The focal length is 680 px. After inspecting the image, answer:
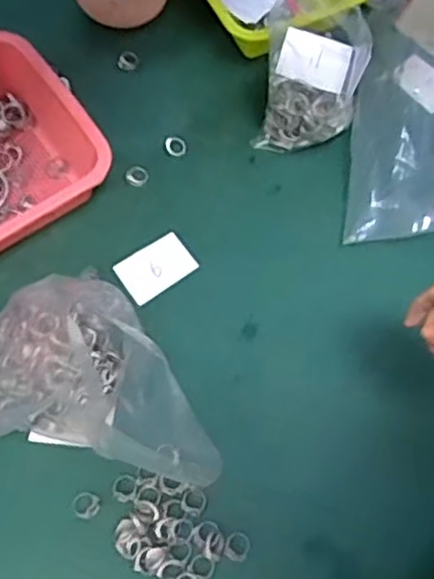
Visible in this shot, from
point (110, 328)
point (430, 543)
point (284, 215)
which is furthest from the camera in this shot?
point (284, 215)

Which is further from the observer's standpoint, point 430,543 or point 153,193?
point 153,193

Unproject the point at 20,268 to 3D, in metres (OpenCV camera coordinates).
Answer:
(-0.200, -0.023, 0.718)

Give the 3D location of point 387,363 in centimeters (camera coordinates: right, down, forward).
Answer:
(17.2, 7.3, 68.0)

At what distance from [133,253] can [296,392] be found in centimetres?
22.3

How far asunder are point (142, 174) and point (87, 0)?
22.9 cm

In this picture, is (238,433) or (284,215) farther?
(284,215)

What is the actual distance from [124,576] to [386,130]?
1.706ft

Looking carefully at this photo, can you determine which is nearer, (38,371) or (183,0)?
(38,371)

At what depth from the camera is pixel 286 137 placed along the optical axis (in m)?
0.758

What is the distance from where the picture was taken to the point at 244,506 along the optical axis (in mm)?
624

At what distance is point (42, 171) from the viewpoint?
2.533ft

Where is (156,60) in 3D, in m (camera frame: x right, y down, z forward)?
(-0.072, -0.279, 0.828)

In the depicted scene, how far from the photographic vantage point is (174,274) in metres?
0.725

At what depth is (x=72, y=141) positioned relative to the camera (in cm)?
77.4

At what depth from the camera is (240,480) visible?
24.70 inches

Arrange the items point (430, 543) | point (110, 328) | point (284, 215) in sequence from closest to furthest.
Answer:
point (430, 543) < point (110, 328) < point (284, 215)

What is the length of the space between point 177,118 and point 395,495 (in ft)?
1.544

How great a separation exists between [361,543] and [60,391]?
307 mm

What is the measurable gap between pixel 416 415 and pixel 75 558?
336 mm

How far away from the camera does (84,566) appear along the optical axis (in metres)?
0.622

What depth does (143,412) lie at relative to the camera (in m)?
0.610

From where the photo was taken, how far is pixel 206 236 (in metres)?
0.738
